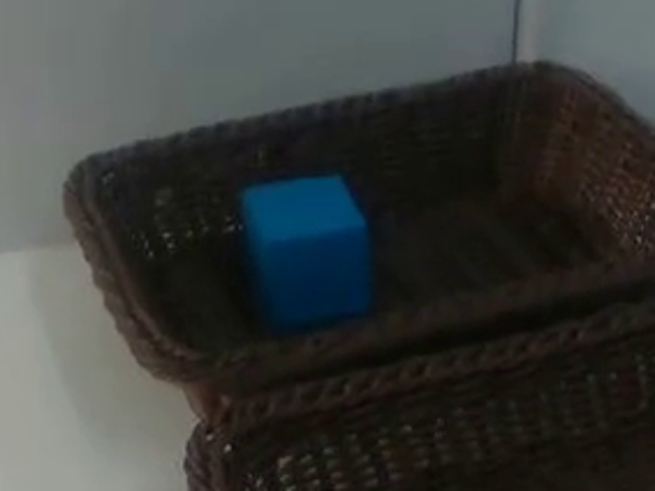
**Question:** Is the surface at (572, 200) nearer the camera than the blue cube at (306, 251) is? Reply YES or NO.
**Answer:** NO

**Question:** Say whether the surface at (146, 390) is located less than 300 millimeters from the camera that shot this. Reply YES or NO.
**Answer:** NO

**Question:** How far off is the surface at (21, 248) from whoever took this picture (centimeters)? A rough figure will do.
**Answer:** Approximately 77 centimeters.

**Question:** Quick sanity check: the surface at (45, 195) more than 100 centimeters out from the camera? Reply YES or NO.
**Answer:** NO

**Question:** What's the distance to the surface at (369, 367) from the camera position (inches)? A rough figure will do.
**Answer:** The surface at (369, 367) sits about 23 inches away.

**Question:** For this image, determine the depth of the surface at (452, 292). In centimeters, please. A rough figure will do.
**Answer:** 70 centimeters, roughly.

